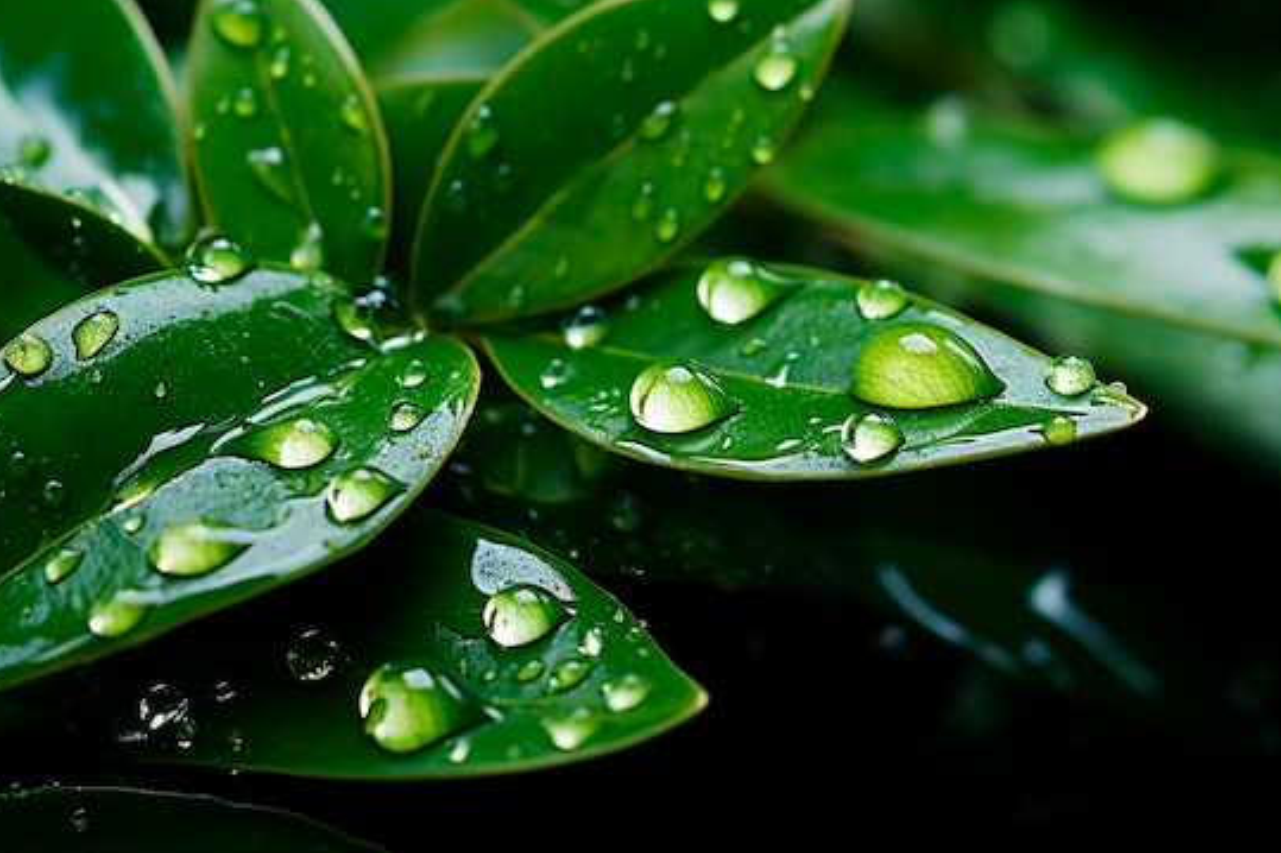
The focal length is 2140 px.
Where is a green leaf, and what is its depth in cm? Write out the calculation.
Pixel: (797, 376)
Edges: (493, 357), (1144, 409)
Size in pixels = sqrt((1144 - 493)**2 + (409 - 357)**2) = 653 px
Real size ~ 3.5 cm
Depth = focal length * real size / size in pixels = 2140 * 3.5 / 653 = 11.5 cm
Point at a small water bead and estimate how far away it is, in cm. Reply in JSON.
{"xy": [920, 369], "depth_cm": 11.2}
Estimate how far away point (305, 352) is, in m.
0.117
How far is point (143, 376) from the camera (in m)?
0.111
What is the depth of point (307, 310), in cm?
11.9
